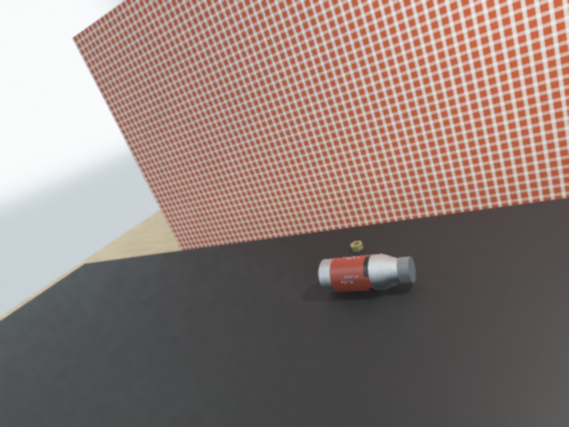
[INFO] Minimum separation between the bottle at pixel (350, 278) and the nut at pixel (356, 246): 7.1 cm
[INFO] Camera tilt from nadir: 71°
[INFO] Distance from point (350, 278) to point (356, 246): 11.8 cm
